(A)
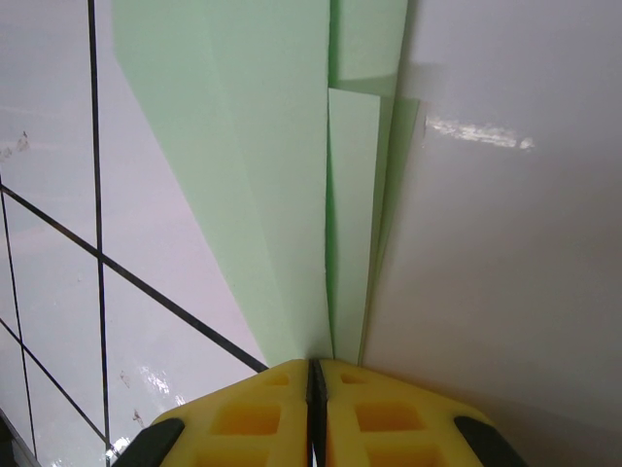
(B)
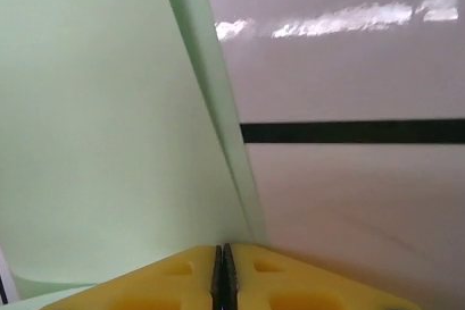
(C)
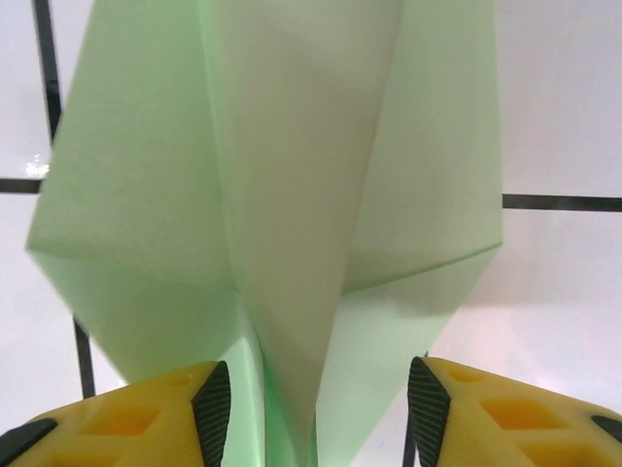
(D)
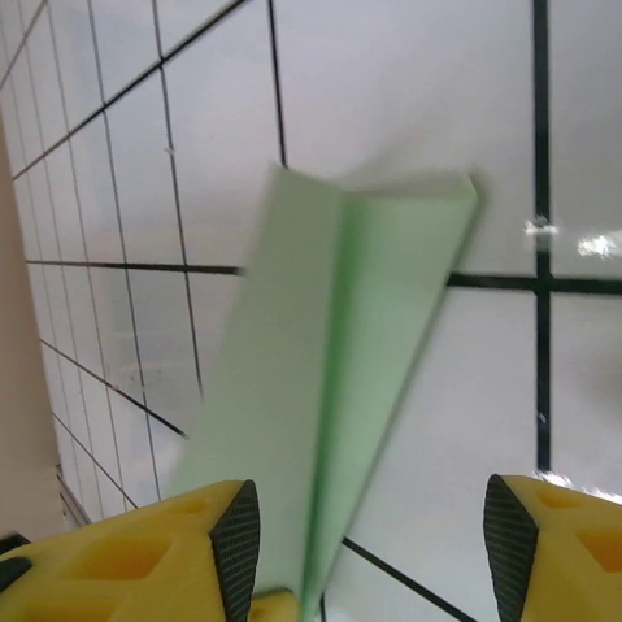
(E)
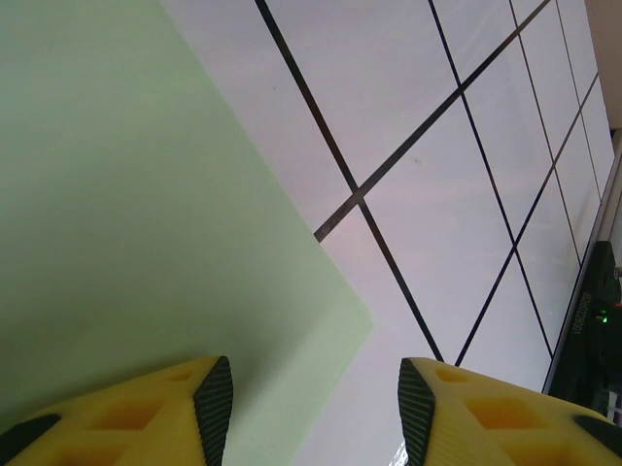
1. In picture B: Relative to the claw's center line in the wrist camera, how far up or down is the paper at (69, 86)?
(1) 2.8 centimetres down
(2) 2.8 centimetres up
2
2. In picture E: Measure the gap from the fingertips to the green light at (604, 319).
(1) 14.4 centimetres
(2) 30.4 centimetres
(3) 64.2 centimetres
2
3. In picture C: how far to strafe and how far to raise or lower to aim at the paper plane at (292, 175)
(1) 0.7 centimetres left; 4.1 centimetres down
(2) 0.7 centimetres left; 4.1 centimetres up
2
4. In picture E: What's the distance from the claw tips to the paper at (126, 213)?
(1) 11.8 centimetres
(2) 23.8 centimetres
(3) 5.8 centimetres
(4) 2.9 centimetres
3
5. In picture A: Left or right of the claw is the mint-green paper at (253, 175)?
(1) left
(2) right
1
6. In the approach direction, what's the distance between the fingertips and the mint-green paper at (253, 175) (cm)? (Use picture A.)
1.7 centimetres
